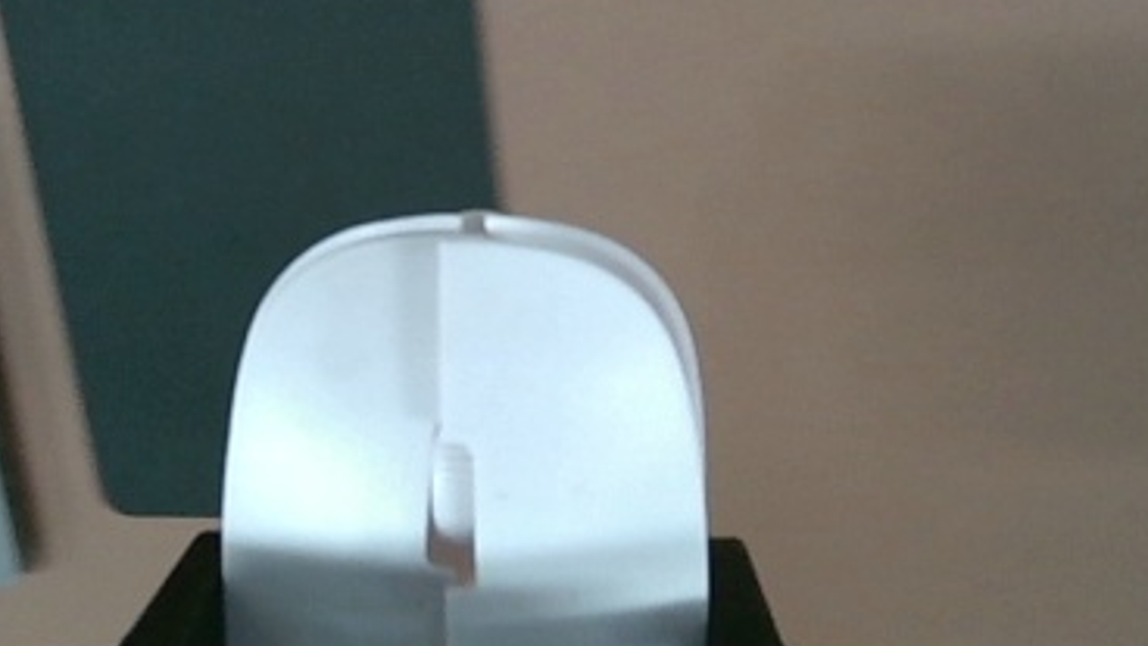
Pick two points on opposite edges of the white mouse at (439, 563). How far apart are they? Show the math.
Actual size ≈ 5.4 cm
Edge pixels: (226, 563), (706, 563)
Size in pixels = 706 - 226 = 480 px
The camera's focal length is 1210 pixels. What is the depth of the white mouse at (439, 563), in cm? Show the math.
Depth = focal length · actual size / size in pixels = 1210 · 5.4 / 480 = 13.6 cm
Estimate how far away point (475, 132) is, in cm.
37.1
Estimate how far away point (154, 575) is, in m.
0.44
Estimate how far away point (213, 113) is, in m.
0.39
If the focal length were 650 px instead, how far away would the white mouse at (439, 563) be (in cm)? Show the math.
Depth = focal length · actual size / size in pixels = 650 · 5.4 / 480 = 7.3 cm
